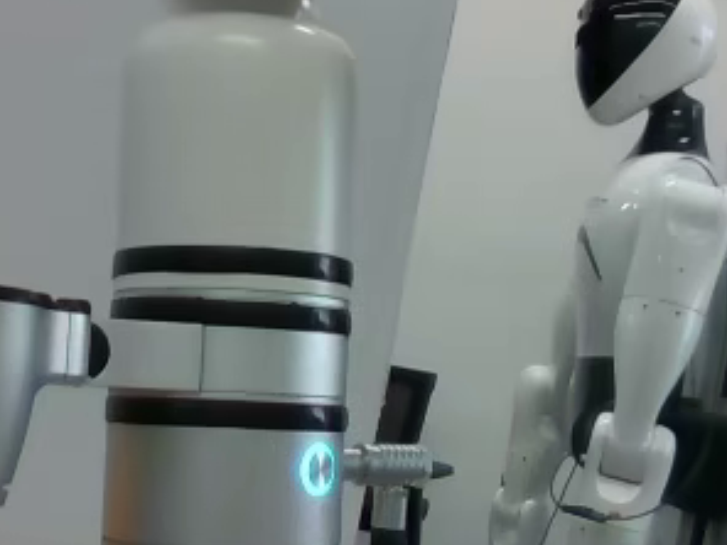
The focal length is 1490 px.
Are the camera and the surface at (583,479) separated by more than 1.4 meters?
Yes
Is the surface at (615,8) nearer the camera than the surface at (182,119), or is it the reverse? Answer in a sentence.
Of the surface at (615,8) and the surface at (182,119), nearest the camera position is the surface at (182,119).
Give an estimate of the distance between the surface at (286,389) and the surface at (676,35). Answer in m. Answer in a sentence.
The surface at (286,389) and the surface at (676,35) are 1.780 meters apart.
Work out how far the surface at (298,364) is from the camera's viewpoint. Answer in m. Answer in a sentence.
The camera is separated from the surface at (298,364) by 0.397 meters.
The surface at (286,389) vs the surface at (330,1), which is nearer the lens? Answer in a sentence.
Out of the surface at (286,389) and the surface at (330,1), closest to the camera is the surface at (286,389).
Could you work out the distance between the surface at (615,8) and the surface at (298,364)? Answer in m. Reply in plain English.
Straight-line distance, the surface at (615,8) to the surface at (298,364): 1.798 meters.
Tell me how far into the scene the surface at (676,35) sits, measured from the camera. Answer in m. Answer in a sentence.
The image puts the surface at (676,35) at a depth of 2.084 meters.
